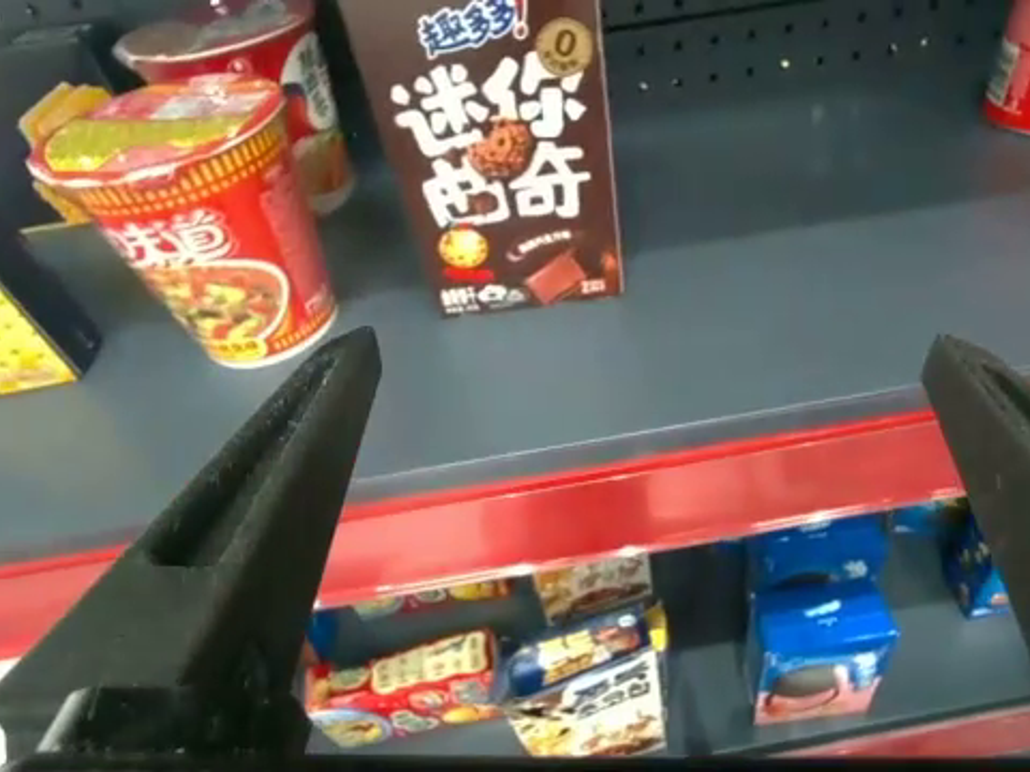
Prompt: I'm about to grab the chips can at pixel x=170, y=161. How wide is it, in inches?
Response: Approximately 3 in.

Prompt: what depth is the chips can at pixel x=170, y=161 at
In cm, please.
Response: Approximately 23 cm.

